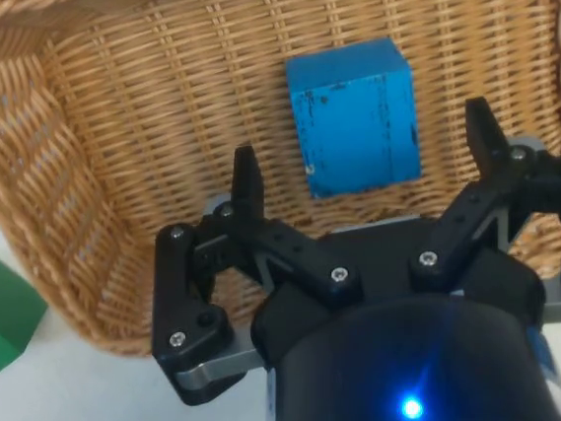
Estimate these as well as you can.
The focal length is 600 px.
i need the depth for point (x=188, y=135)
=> 307 mm.
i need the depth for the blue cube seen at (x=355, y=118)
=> 250 mm.
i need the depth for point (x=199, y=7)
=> 279 mm.
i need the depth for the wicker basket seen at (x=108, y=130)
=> 307 mm.
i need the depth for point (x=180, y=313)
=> 152 mm.
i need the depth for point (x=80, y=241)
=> 307 mm.
